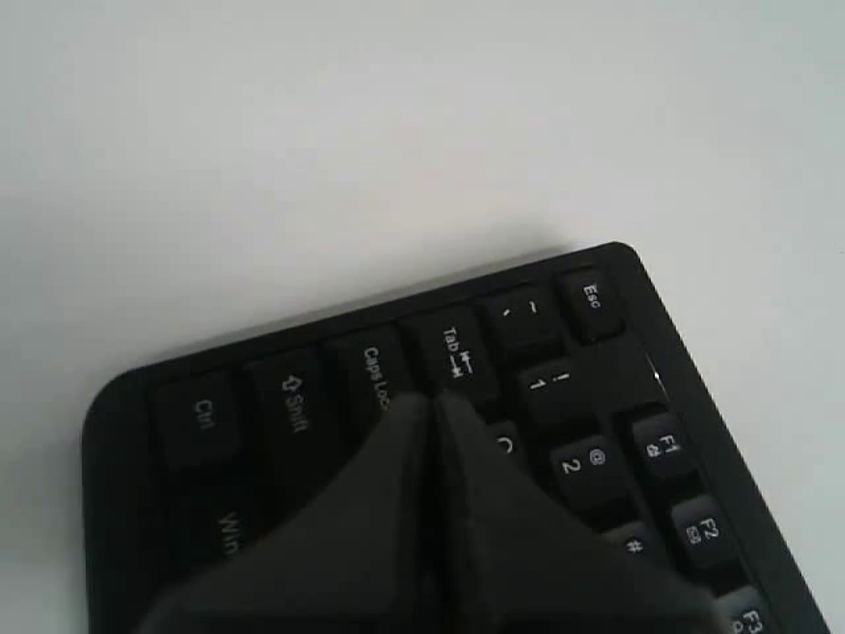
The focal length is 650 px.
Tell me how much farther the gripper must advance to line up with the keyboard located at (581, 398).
roughly 1.2 in
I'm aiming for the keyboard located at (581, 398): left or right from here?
right
